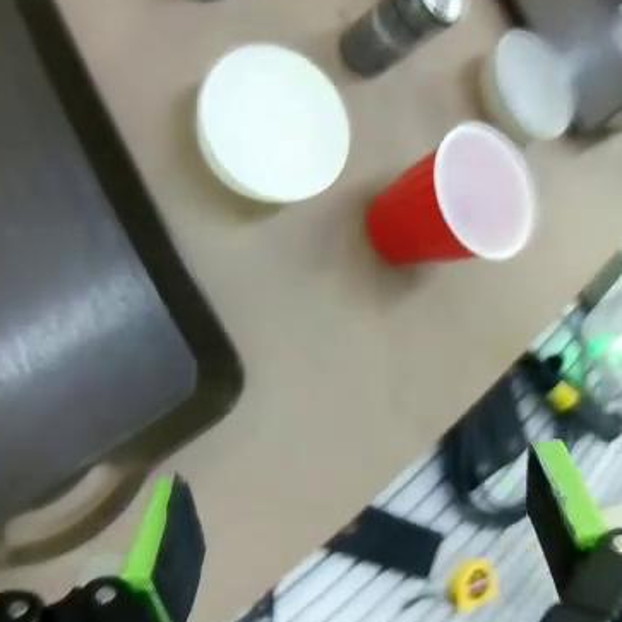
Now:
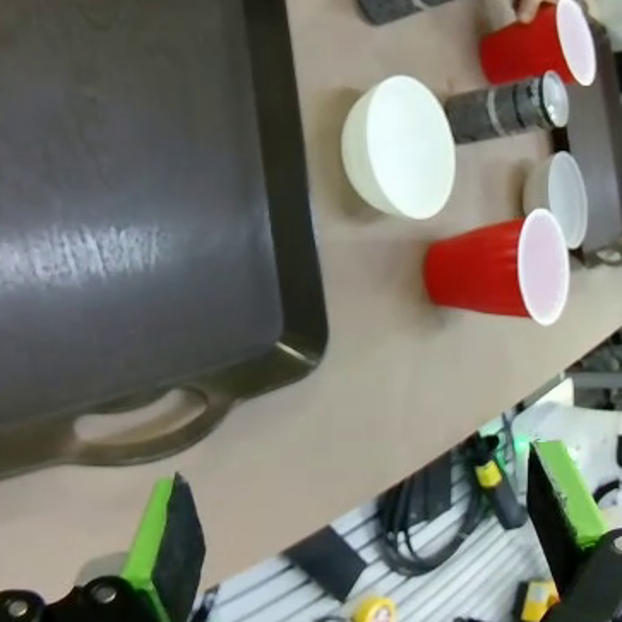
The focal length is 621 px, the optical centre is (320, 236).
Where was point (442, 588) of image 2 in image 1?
hidden
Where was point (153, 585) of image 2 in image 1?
on the gripper
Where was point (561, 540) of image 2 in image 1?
on the gripper
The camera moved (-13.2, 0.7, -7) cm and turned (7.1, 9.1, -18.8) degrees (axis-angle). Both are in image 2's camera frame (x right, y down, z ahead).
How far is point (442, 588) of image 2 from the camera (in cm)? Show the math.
In image 1: hidden, so can't triangulate
Depth ~ 108.9 cm
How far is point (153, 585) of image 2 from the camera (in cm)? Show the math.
In image 1: it moves with the camera, so can't triangulate
Depth ~ 9.1 cm
